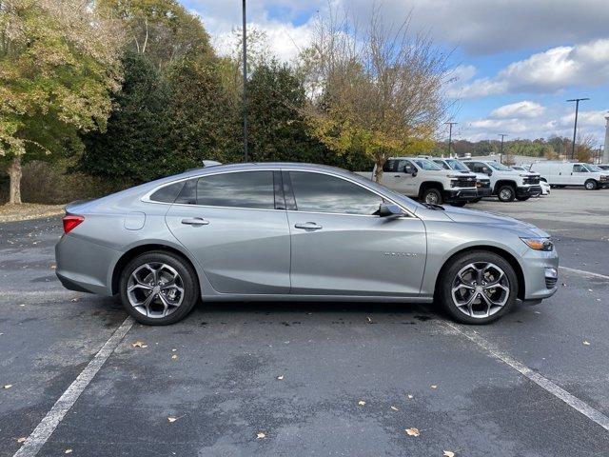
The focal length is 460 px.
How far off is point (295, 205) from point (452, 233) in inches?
59.8

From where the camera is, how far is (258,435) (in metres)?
2.77

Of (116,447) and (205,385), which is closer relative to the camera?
(116,447)

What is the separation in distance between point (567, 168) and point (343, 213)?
32628 millimetres

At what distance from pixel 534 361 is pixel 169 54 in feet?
133

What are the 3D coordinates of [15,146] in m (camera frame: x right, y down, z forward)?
(-8.11, -2.31, 12.98)

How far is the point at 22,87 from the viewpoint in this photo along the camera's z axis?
516 inches

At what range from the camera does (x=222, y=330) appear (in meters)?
4.40

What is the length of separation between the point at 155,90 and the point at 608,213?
1786cm

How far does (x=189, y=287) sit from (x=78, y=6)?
14325 millimetres

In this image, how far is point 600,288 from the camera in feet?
19.5

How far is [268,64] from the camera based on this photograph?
2044 cm

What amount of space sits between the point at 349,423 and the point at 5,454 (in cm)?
197

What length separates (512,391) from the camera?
3295mm

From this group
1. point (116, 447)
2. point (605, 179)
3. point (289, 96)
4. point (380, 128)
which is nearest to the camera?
point (116, 447)

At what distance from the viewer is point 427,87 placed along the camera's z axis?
15781 mm

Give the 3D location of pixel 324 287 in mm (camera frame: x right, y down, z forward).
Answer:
(195, 559, 4414)

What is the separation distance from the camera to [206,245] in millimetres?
4367

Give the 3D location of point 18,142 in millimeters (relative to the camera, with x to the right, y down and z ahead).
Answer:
(-7967, -2399, 12883)

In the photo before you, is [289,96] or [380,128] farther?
[289,96]

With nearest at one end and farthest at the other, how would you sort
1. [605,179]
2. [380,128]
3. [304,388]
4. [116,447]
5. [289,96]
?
[116,447]
[304,388]
[380,128]
[289,96]
[605,179]

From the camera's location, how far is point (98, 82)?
50.5ft

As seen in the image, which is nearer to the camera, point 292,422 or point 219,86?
point 292,422
